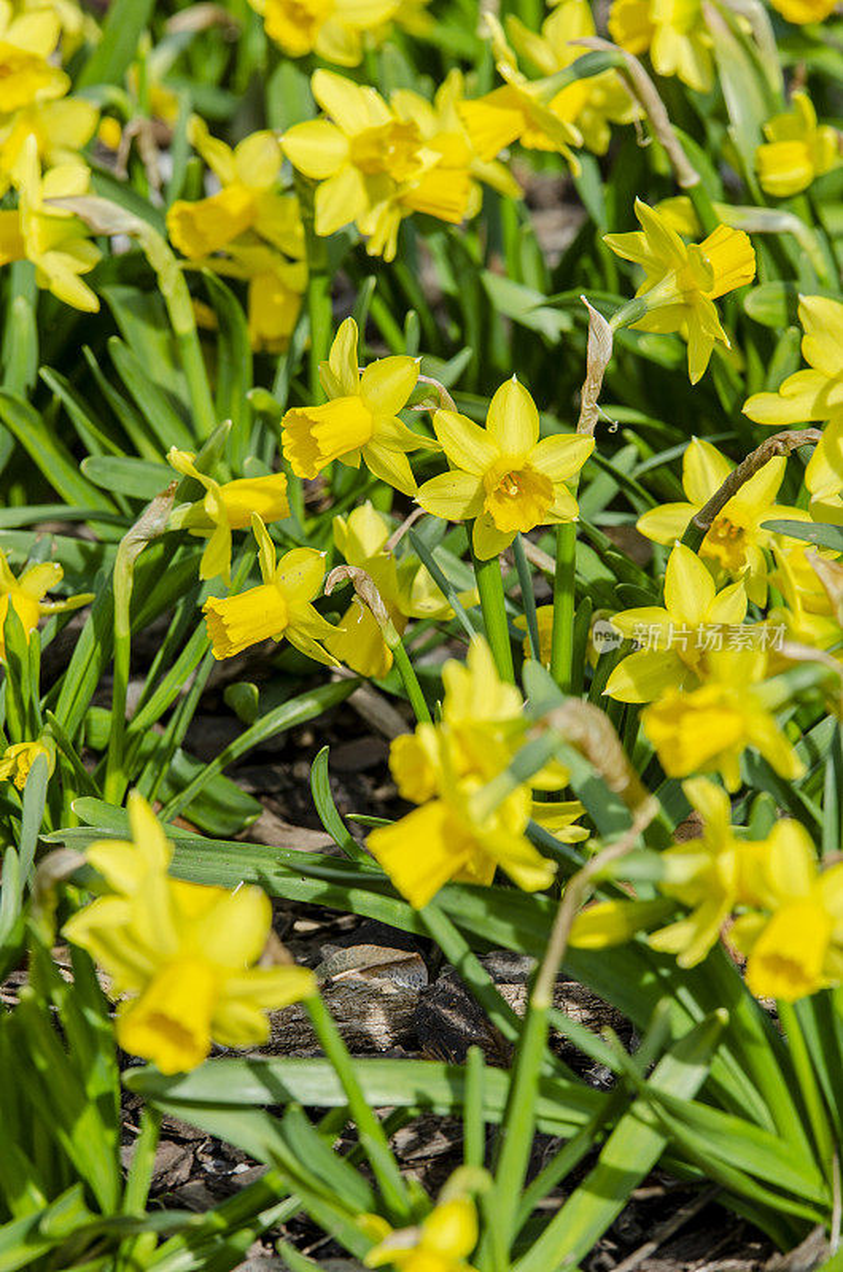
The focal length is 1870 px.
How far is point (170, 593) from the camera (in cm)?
62.2
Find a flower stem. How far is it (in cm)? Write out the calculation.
Location: (563, 608)
Opposite edges: (562, 690), (567, 522)
Size in the image = √((567 − 562)² + (690 − 522)²) = 168 px
Physical size ≈ 4.9 cm
Distance from the camera = focal length × physical size / size in the image = 1870 × 4.9 / 168 = 54.5 cm
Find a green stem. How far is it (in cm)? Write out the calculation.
Location: (361, 1112)
Opposite edges: (312, 997), (407, 1220)
Size in the image = √((407 − 312)² + (1220 − 997)²) = 242 px
Physical size ≈ 5.7 cm
Distance from the camera = focal length × physical size / size in the image = 1870 × 5.7 / 242 = 44.0 cm
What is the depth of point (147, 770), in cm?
60.0
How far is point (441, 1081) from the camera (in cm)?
46.7
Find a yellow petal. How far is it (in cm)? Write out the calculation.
Location: (687, 587)
Opposite edges: (681, 544), (694, 625)
Size in the image = √((694 − 681)² + (625 − 544)²) = 82 px
Physical size ≈ 2.2 cm
Distance from the camera = focal length × physical size / size in the image = 1870 × 2.2 / 82 = 50.2 cm
